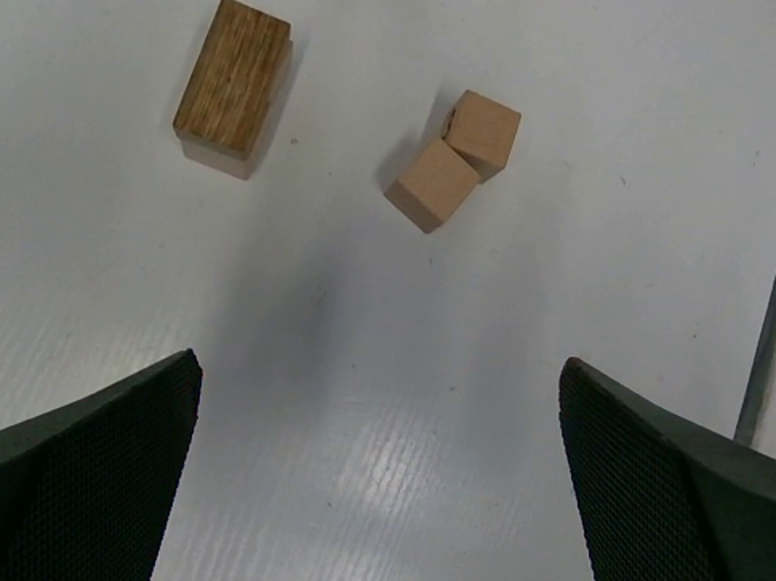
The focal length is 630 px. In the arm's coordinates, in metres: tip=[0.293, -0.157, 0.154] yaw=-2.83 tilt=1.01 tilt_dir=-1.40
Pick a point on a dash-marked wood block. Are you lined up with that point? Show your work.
Dash-marked wood block: at (240, 68)
Going straight down, the gripper lands at: (320, 366)
Gap right in the image ≈ -0.040 m
Gap up in the image ≈ 0.120 m
Image right, in the arm's axes = (cos(yaw), sin(yaw)) = (cos(-2.83), sin(-2.83)) = (-0.952, -0.307)
Image up, in the arm's axes = (-sin(yaw), cos(yaw)) = (0.307, -0.952)
Move = gap right × image right + gap up × image up = -0.040 × (-0.952, -0.307) + 0.120 × (0.307, -0.952) = (0.075, -0.102) m
Goal = tip + move = (0.293, -0.157) + (0.075, -0.102) = (0.368, -0.259) m
Distance to move = √(0.075² + (-0.102)²) = 0.127 m
Lined up (within 0.02 m)? 0.127 ≥ 0.02, so no
